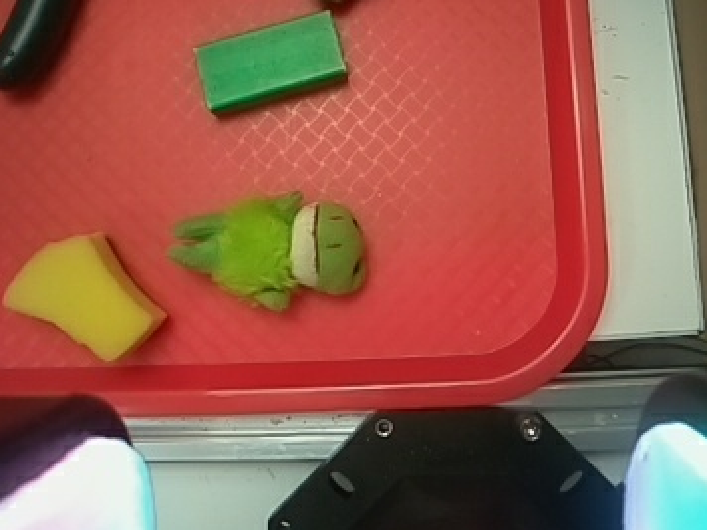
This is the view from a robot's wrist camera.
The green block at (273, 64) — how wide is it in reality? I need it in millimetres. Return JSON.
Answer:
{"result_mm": 31}
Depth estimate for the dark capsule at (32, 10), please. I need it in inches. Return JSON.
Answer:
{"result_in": 11.1}
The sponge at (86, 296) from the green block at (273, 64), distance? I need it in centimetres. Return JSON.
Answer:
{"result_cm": 12.5}
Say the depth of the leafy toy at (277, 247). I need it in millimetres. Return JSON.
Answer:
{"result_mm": 260}
